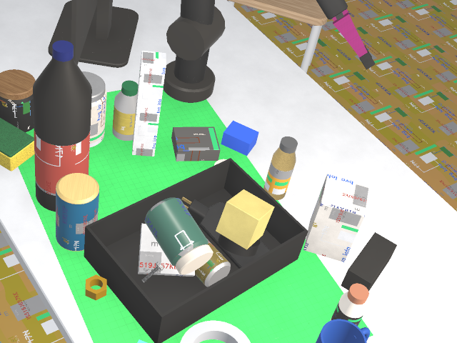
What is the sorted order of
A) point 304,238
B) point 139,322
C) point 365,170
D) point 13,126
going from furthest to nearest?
1. point 365,170
2. point 13,126
3. point 304,238
4. point 139,322

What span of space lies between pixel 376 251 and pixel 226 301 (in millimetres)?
274

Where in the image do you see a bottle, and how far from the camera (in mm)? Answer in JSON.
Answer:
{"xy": [352, 304], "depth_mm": 1096}

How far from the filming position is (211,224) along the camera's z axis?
49.45 inches

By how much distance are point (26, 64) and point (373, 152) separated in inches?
28.92

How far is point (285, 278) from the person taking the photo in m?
1.214

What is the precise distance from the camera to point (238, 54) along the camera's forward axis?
5.410 feet

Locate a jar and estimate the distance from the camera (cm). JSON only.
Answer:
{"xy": [178, 235], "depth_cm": 108.8}

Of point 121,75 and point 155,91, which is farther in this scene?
point 121,75

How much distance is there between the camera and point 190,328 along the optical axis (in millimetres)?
1086

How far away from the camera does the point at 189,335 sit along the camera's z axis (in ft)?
3.534

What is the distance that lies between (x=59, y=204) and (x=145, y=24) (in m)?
0.684

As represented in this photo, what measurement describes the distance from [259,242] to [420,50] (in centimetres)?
243.8

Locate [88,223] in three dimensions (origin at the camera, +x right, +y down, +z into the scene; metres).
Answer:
(-0.220, 0.081, 1.140)

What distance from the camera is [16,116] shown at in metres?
1.314

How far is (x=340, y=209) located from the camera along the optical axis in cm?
118.0

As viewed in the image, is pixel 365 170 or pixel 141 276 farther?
pixel 365 170

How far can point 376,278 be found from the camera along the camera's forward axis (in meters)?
1.227

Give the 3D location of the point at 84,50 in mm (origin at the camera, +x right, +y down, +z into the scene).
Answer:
(-307, -258, 1549)
